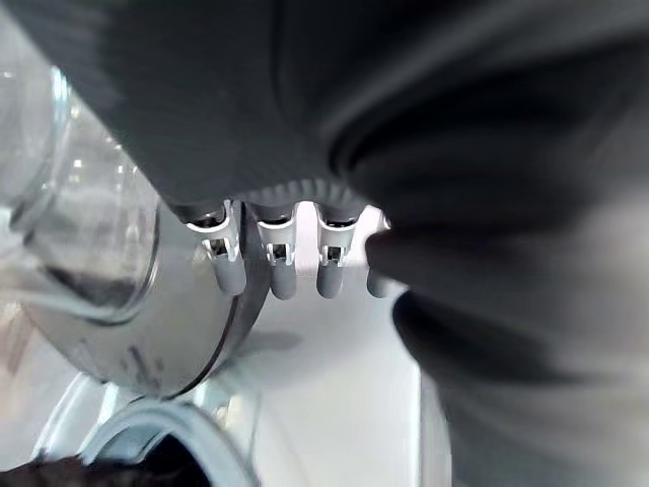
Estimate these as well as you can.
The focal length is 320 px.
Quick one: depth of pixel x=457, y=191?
The camera is 0.06 meters from pixel x=457, y=191.
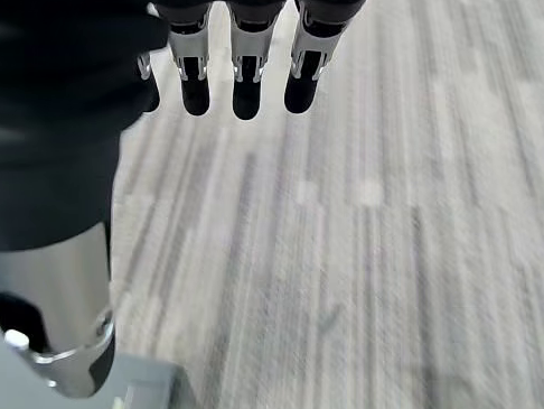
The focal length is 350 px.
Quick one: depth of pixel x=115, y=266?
The camera is 0.68 meters from pixel x=115, y=266.
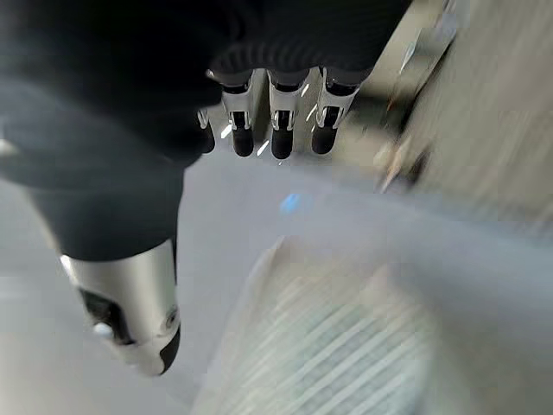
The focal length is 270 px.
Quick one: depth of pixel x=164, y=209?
The camera is 0.08 meters from pixel x=164, y=209.
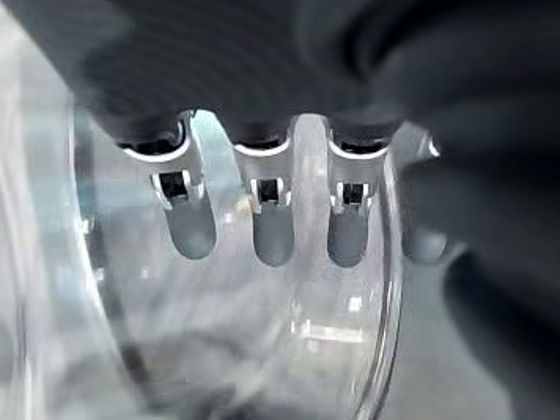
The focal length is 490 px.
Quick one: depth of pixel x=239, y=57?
The camera is 0.08 meters from pixel x=239, y=57.
